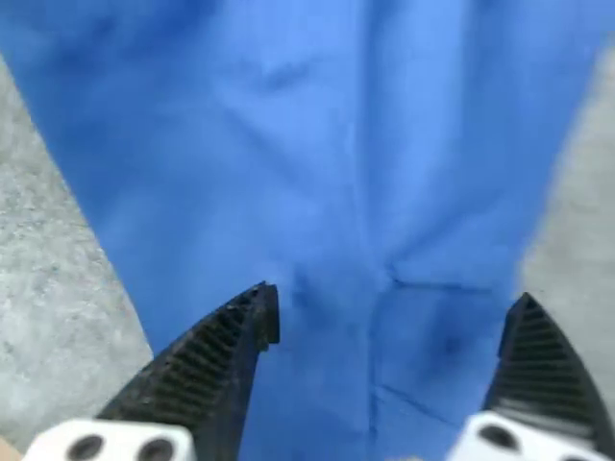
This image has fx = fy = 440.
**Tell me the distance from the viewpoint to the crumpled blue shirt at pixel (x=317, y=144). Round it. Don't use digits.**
fifteen centimetres

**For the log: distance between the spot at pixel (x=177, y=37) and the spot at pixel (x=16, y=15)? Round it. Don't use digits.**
five centimetres

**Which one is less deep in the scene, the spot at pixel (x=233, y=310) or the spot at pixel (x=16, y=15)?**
the spot at pixel (x=233, y=310)

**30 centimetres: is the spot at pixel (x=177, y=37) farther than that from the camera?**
no

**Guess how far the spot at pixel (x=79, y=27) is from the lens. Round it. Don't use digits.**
fourteen centimetres

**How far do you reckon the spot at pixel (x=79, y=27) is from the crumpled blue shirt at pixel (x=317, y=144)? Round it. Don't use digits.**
nine centimetres

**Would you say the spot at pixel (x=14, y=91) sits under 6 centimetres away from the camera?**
no

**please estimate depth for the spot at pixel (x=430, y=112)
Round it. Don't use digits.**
fourteen centimetres

